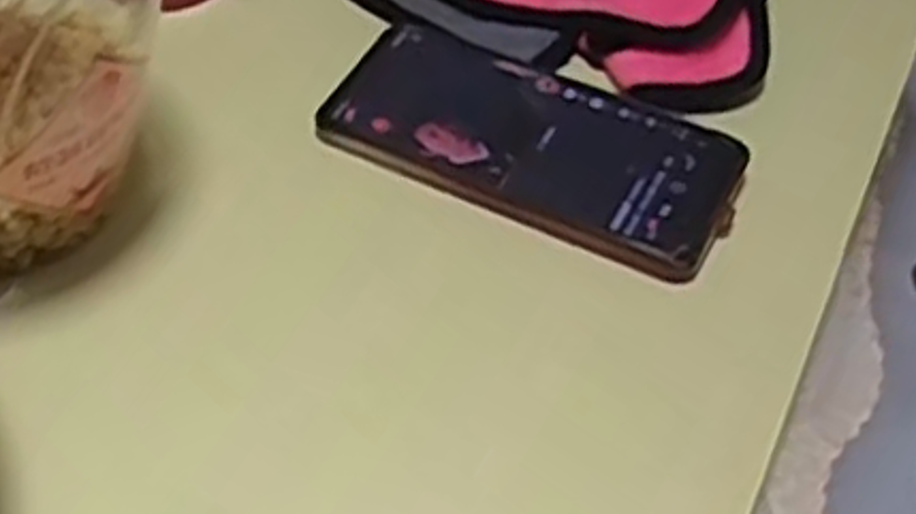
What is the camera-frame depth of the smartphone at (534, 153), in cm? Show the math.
Edges: (353, 67), (725, 218)
Physical size parallel to the image plane: about 16.3 cm
Apparent size = sqrt((725 - 353)^2 + (218 - 67)^2) = 401 px
Focal length: about 1290 px
Distance from the camera = focal length * physical size / apparent size = 1290 * 16.3 / 401 = 52.4 cm
